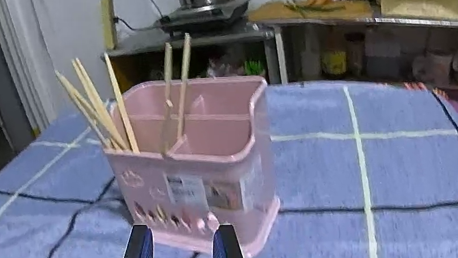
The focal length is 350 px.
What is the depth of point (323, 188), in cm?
36.7
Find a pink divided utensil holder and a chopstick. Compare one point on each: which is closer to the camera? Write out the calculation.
Pink divided utensil holder: at (212, 176), depth ≈ 28.2 cm
Chopstick: at (120, 101), depth ≈ 35.5 cm
Depths: 28.2 < 35.5
Answer: pink divided utensil holder
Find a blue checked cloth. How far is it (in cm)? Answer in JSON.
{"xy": [392, 222], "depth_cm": 29.2}
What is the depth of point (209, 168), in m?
0.278
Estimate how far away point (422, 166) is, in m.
0.345
